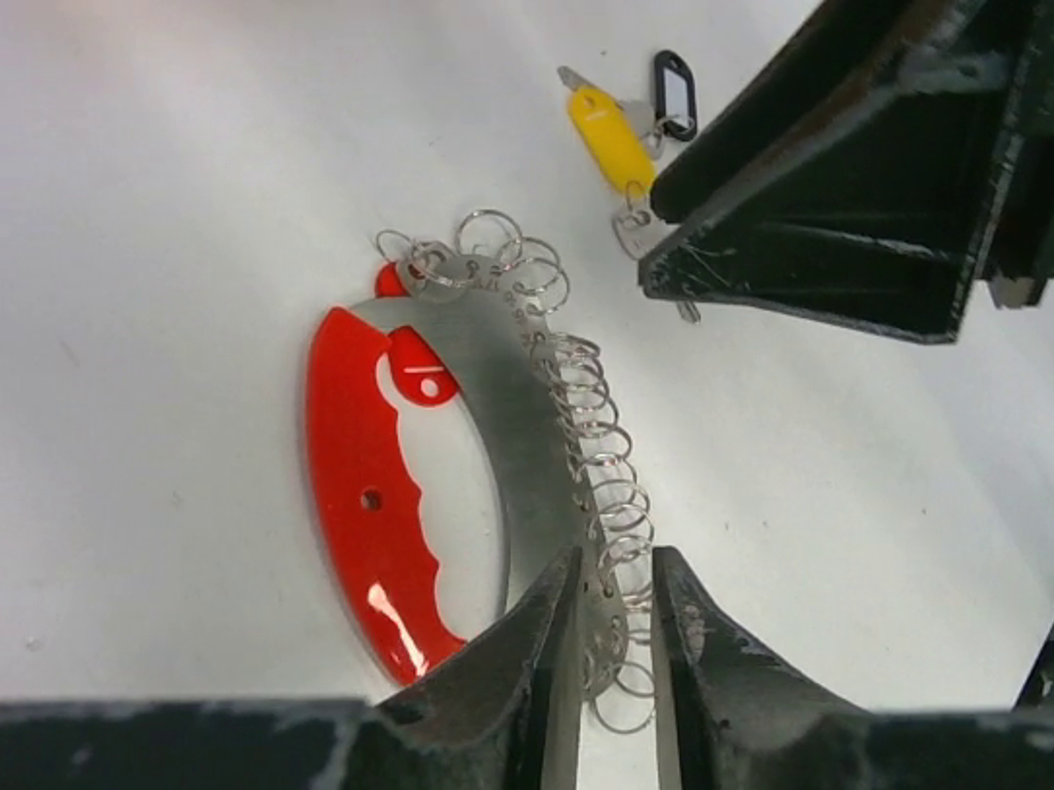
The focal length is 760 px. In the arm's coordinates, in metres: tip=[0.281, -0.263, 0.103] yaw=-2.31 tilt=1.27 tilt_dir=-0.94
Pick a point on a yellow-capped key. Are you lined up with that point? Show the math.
Yellow-capped key: at (600, 121)
Spot straight below the gripper: (450, 618)
Gap right in the picture ≈ 0.045 m
Gap up in the picture ≈ 0.200 m
Picture right, in the arm's axes = (cos(yaw), sin(yaw)) = (cos(-2.31), sin(-2.31)) = (-0.674, -0.739)
Picture up, in the arm's axes = (-sin(yaw), cos(yaw)) = (0.739, -0.674)
Move = gap right * picture right + gap up * picture up = 0.045 * (-0.674, -0.739) + 0.200 * (0.739, -0.674) = (0.117, -0.168) m
New position = tip + move = (0.281, -0.263) + (0.117, -0.168) = (0.398, -0.431) m
Length of the move = sqrt(0.117^2 + (-0.168)^2) = 0.205 m
Lined up (within 0.02 m)? 0.205 >= 0.02, so no
